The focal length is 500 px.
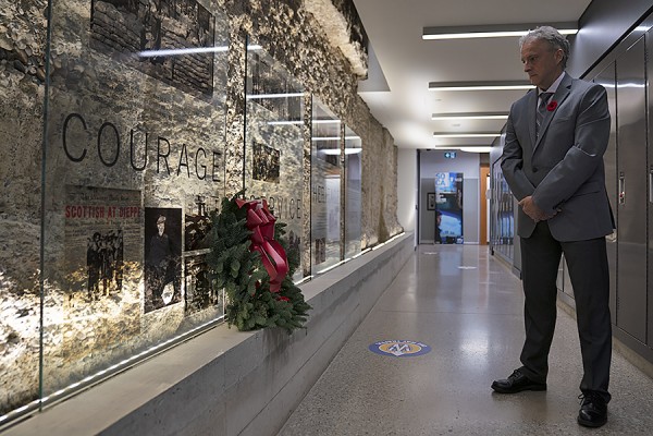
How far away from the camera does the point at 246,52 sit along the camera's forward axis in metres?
2.61

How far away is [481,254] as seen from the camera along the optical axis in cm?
1314

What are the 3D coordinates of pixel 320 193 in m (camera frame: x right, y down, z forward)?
(-0.05, -0.20, 4.21)

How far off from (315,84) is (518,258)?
5470 mm

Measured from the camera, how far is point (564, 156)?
2.33m

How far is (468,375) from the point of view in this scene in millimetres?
2996

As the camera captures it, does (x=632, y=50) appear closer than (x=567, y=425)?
No

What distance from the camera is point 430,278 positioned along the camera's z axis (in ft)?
25.9

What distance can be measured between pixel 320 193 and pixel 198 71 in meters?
2.22

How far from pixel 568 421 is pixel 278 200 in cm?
190

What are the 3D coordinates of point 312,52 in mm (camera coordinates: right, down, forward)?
(-115, -1397, 4266)

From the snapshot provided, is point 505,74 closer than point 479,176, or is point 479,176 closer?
point 505,74

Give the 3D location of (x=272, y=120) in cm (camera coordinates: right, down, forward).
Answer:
(-32, -57, 296)

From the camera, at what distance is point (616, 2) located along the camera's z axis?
11.9 ft

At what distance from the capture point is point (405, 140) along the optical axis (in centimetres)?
1262

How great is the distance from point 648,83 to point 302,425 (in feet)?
9.21

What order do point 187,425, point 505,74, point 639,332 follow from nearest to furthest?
point 187,425 < point 639,332 < point 505,74

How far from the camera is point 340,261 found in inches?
197

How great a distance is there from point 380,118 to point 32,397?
8776mm

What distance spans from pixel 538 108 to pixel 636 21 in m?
1.39

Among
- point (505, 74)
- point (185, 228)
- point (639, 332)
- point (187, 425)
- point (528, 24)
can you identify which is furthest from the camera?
point (505, 74)

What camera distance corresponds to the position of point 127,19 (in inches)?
63.9

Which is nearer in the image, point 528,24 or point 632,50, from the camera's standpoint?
point 632,50
